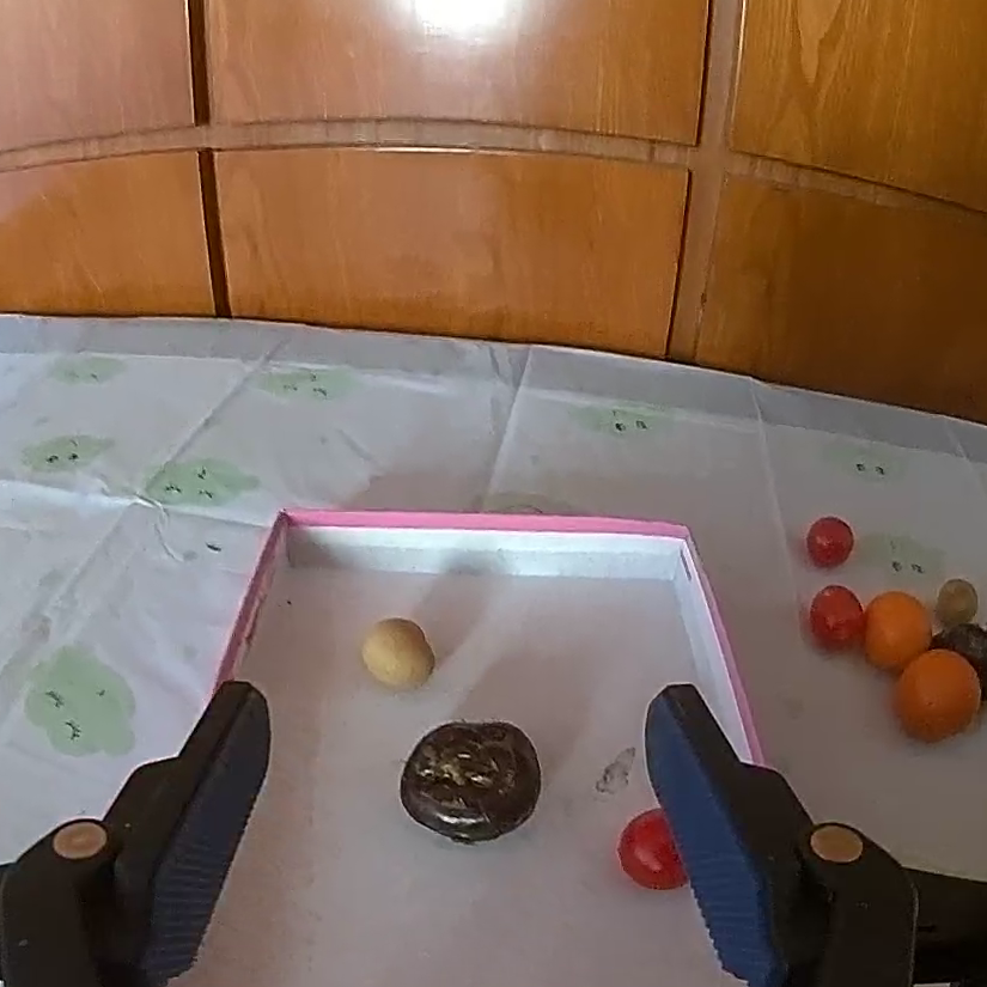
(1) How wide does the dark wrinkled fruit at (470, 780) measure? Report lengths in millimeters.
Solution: Maybe 45 mm.
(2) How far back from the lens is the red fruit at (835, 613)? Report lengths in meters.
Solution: Somewhere near 0.299 m.
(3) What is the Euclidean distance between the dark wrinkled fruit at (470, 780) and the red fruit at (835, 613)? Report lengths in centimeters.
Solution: I get 18.9 cm.
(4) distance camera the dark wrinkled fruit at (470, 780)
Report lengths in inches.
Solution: Approximately 8.7 in.
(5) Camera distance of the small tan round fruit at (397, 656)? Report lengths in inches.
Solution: Looks like 10.5 in.
